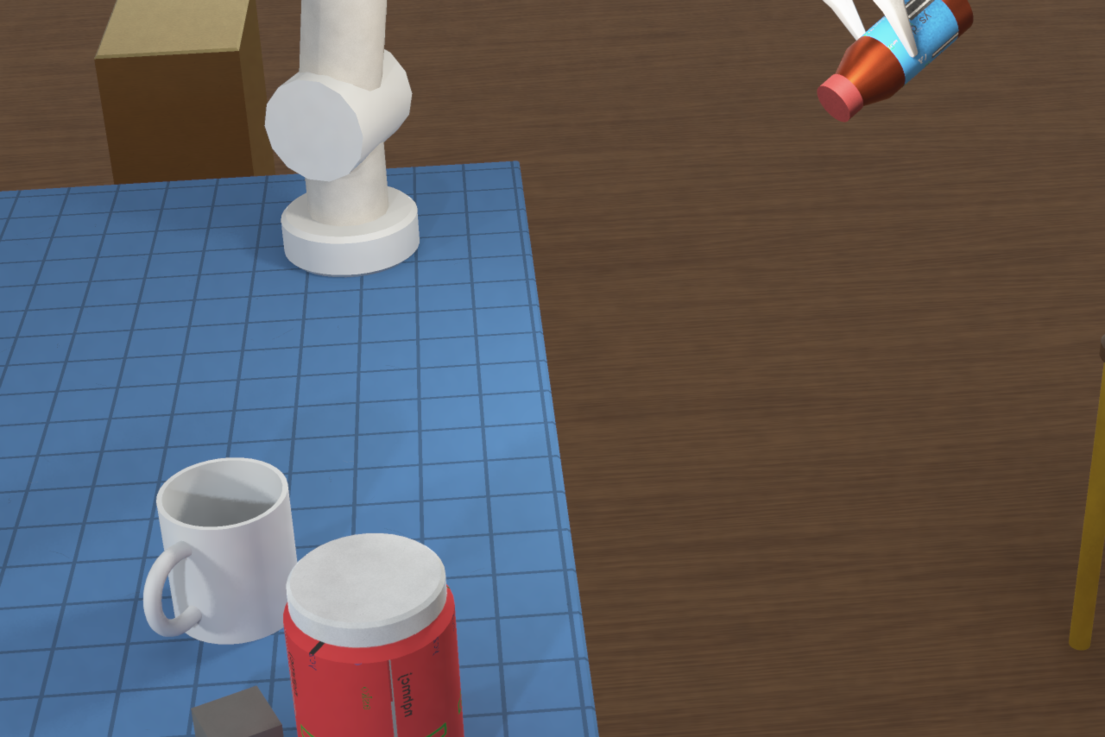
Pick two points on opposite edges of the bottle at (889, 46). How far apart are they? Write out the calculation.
True size: about 4.3 cm
Endpoints: (872, 27), (915, 76)
Size in pixels = sqrt((915 - 872)^2 + (76 - 27)^2) = 65 px
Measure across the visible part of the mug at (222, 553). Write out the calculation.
True size: about 10.8 cm
Endpoints: (211, 642), (236, 457)
Size in pixels = sqrt((236 - 211)^2 + (642 - 457)^2) = 187 px
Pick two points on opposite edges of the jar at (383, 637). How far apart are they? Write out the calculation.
True size: about 8.2 cm
Endpoints: (285, 644), (456, 632)
Size in pixels = sqrt((456 - 285)^2 + (644 - 632)^2) = 171 px
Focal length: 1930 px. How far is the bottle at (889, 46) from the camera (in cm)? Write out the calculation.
Distance from the camera = focal length * true size / size in pixels = 1930 * 4.3 / 65 = 127.7 cm
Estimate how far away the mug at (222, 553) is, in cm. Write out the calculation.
Distance from the camera = focal length * true size / size in pixels = 1930 * 10.8 / 187 = 111.5 cm
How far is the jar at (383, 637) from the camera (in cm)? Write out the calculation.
Distance from the camera = focal length * true size / size in pixels = 1930 * 8.2 / 171 = 92.5 cm
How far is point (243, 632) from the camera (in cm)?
110.1
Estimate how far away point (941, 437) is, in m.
3.030
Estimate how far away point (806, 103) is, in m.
4.236
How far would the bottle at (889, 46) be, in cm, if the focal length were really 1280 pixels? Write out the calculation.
Distance from the camera = focal length * true size / size in pixels = 1280 * 4.3 / 65 = 84.7 cm
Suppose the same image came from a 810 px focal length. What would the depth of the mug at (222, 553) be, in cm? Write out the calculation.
Distance from the camera = focal length * true size / size in pixels = 810 * 10.8 / 187 = 46.8 cm
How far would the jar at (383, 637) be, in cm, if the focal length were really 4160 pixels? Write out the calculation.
Distance from the camera = focal length * true size / size in pixels = 4160 * 8.2 / 171 = 199.5 cm
